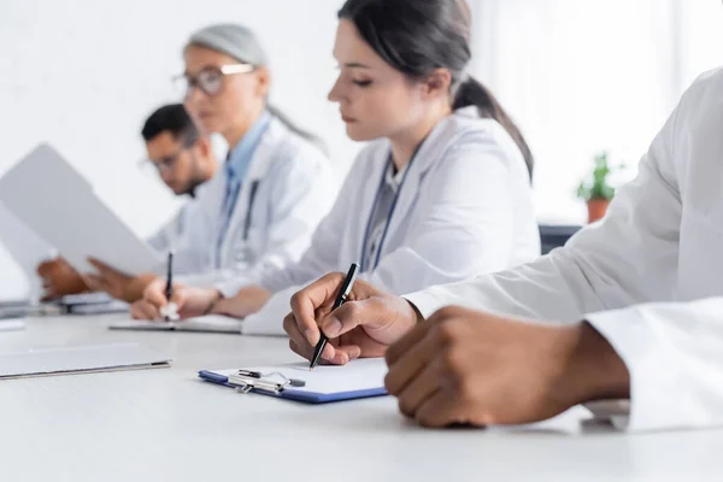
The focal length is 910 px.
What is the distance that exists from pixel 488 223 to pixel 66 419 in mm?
1134

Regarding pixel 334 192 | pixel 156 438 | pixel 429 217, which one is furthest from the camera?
pixel 334 192

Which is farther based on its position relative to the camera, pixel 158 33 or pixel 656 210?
pixel 158 33

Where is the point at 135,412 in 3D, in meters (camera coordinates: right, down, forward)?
(-0.21, 0.16, 0.85)

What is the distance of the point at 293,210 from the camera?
2.68m

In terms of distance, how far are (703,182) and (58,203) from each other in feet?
5.16

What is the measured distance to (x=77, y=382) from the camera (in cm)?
105

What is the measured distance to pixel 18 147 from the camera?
168 inches

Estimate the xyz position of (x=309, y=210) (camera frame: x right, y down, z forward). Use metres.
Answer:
(-0.16, -0.09, 2.70)

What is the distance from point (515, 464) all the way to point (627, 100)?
132 inches

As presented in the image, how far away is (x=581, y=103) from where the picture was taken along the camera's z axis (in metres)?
3.93

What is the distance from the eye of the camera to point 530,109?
13.6ft

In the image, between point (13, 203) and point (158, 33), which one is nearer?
point (13, 203)

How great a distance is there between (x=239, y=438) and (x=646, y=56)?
3.29 m

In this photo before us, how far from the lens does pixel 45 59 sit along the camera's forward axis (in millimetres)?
4273

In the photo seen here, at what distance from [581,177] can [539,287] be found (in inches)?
107

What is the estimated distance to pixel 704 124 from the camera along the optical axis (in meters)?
1.19

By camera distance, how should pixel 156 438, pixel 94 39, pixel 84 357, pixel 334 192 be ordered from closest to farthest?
pixel 156 438 → pixel 84 357 → pixel 334 192 → pixel 94 39

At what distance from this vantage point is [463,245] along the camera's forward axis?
1.76 m

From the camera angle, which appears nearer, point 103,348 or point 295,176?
point 103,348

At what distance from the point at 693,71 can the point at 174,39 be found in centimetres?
247

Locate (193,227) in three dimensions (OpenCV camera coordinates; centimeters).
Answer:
(-59, -5, 322)

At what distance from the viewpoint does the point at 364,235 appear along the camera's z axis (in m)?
2.07
